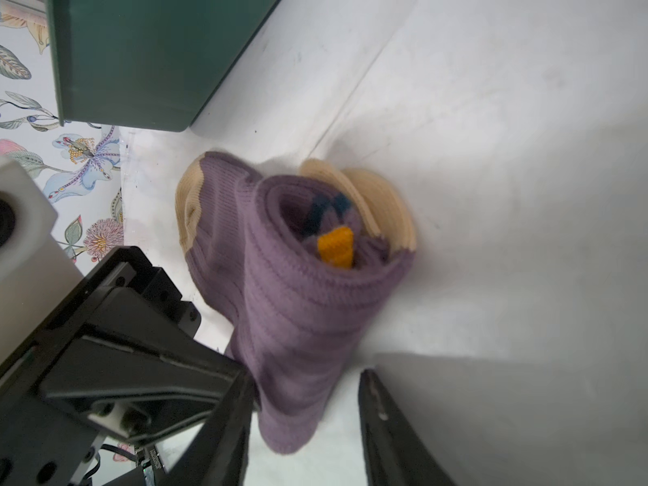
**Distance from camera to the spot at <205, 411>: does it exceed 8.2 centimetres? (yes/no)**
Yes.

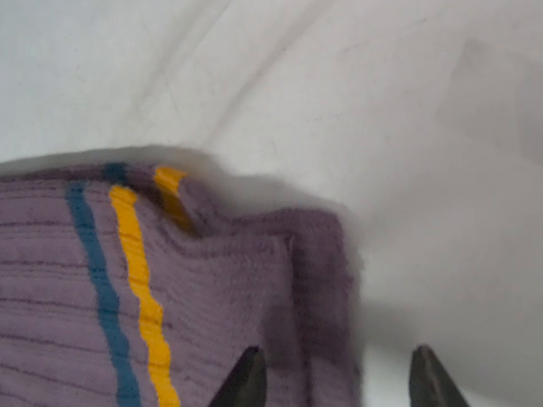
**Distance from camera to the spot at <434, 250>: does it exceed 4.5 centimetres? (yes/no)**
Yes.

